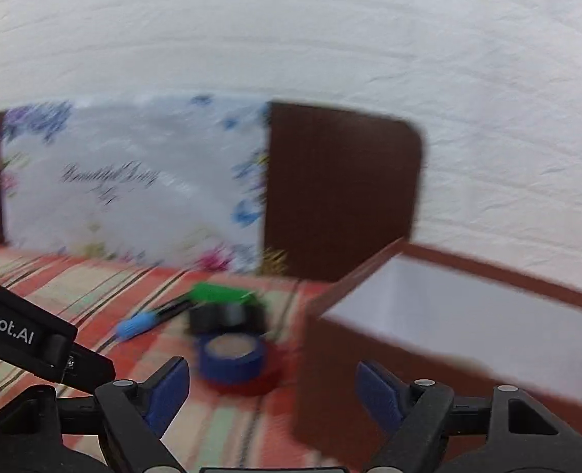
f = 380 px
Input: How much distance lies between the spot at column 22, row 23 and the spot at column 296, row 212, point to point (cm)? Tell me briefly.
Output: It's about 59.9cm.
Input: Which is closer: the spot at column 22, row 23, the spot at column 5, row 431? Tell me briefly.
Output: The spot at column 5, row 431 is nearer.
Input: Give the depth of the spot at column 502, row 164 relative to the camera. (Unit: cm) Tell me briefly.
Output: 45.0cm or so.
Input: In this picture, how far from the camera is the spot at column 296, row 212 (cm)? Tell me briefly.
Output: That's 48.9cm.
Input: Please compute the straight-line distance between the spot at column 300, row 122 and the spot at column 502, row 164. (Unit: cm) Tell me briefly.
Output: Best guess: 27.5cm.
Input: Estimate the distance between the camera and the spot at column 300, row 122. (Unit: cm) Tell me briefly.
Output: Roughly 46.2cm from the viewpoint.
